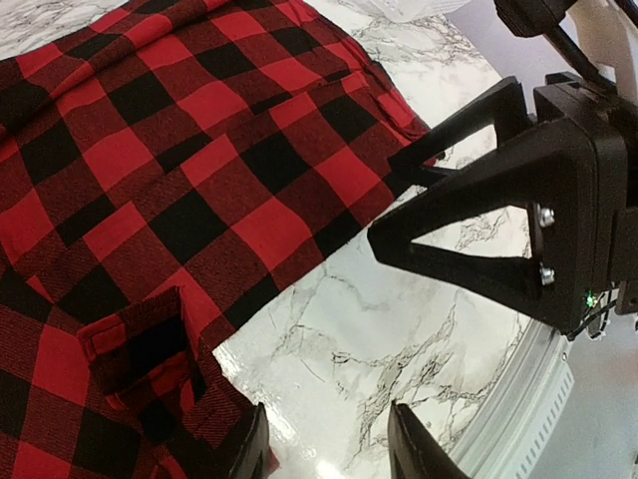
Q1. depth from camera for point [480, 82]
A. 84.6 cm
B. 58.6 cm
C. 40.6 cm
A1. C

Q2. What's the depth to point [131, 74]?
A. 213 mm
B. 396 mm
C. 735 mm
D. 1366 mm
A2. A

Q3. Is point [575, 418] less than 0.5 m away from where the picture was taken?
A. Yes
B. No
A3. A

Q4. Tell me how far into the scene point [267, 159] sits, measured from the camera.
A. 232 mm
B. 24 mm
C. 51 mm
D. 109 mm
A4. A

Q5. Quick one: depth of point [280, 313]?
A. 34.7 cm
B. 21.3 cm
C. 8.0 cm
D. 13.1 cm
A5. B

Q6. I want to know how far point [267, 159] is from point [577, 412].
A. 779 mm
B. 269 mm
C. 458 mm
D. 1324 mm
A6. C

